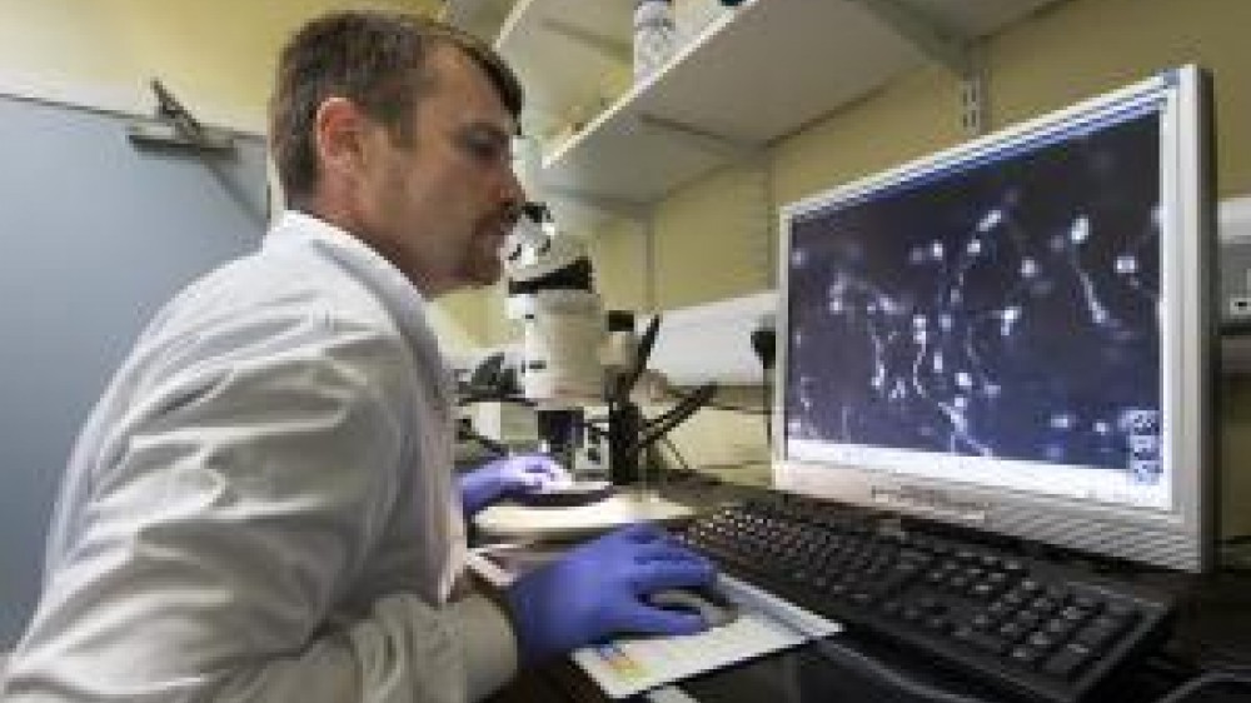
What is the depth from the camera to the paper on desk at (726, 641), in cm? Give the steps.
Opposite edges: (571, 658), (839, 626)
True size across the view ≈ 19.6 cm
Size in pixels = √((839 - 571)² + (658 - 626)²) = 270 px
Focal length ≈ 850 px
Depth = focal length × true size / size in pixels = 850 × 19.6 / 270 = 61.7 cm
